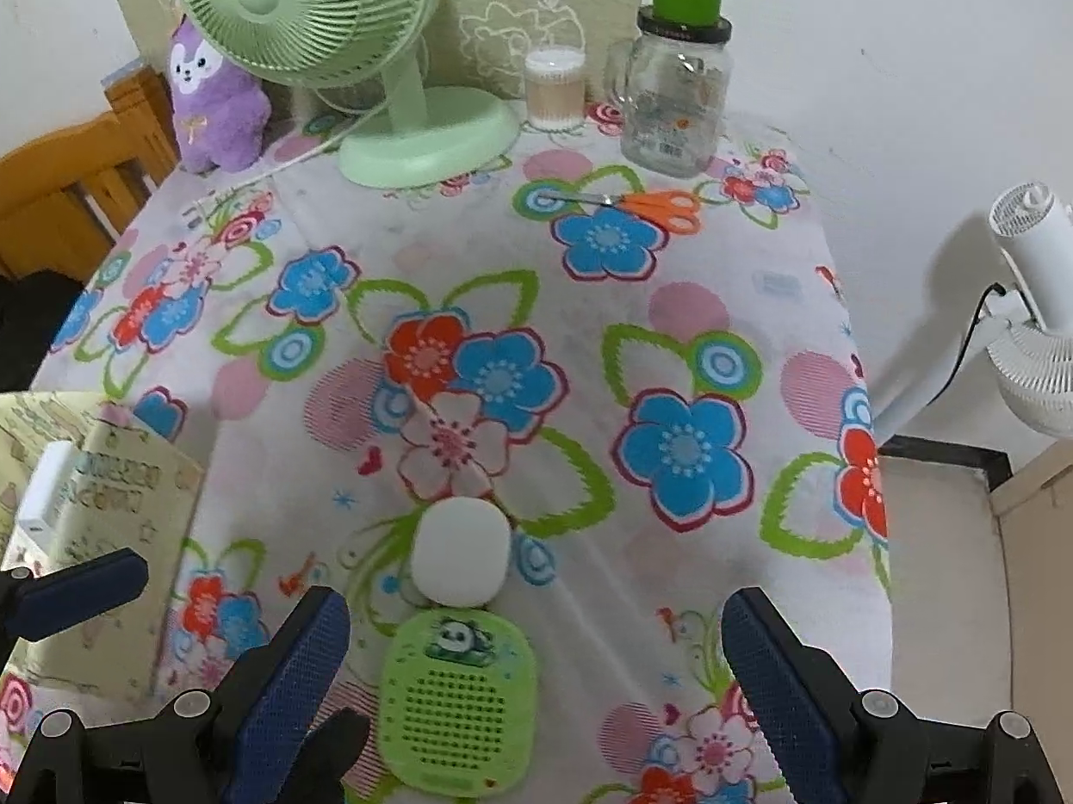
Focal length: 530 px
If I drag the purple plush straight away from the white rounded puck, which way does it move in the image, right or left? Left.
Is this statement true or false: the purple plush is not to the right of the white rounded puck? True.
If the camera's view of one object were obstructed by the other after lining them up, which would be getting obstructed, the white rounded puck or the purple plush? The purple plush.
